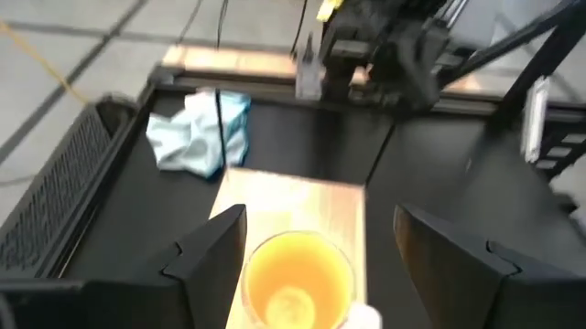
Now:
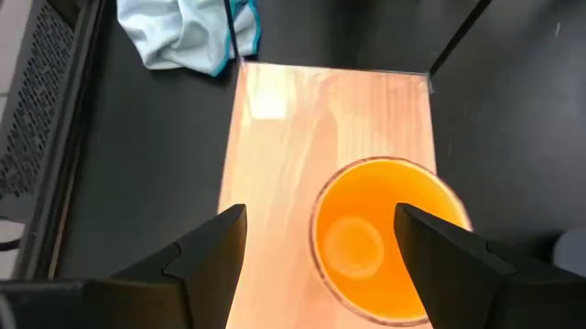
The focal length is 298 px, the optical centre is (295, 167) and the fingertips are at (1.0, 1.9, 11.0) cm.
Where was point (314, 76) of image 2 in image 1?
[280, 180]
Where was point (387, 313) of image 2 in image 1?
out of view
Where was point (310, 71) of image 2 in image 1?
[278, 177]
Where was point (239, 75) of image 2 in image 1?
[224, 177]
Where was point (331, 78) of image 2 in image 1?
[293, 183]
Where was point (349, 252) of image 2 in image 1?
[286, 315]
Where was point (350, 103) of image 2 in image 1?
[303, 201]
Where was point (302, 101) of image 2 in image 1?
[268, 198]
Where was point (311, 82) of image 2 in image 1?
[277, 185]
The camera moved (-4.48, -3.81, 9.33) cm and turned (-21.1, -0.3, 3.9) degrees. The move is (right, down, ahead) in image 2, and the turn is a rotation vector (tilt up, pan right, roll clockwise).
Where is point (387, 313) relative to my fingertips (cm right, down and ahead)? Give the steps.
In image 1: out of view, so can't triangulate
Depth by eye ≈ 16.0 cm
Right of the camera = (x − centre x) × depth / focal length = (387 − 295) × 16.0 / 298 = 4.9 cm
Down from the camera = (y − centre y) × depth / focal length = (313 − 167) × 16.0 / 298 = 7.8 cm
From the fingertips = (right, down, depth) − fingertips = (4.9, 7.8, 16.0) − (1.0, 1.9, 11.0) = (3.9, 5.9, 5.0) cm
Is that point where the fingertips would close? no
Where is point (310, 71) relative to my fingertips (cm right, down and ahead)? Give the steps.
In image 1: (278, 177)
Lens distortion: small
Without the rotation = (278, 177) rotated by (21.1, 0.3, -3.9) degrees = (275, 65)
Parallax in x = 275 − 310 = -35 px
Pixels from centre = 275 − 295 = -20 px
Depth = (focal length × move right − pixels from centre × move ahead) / parallax = (298 × (-4.48) − (-20) × 9.33) / (-35) = (-1335.04 − (-186.6)) / (-35) = -1148.44 / (-35) = 32.8 cm
Right of the camera = (x − centre x) × depth / focal length = (310 − 295) × 32.8 / 298 = 1.7 cm
Down from the camera = (y − centre y) × depth / focal length = (71 − 167) × 32.8 / 298 = -10.6 cm
From the fingertips = (right, down, depth) − fingertips = (1.7, -10.6, 32.8) − (1.0, 1.9, 11.0) = (0.7, -12.5, 21.8) cm
Is that point where the fingertips would close? no
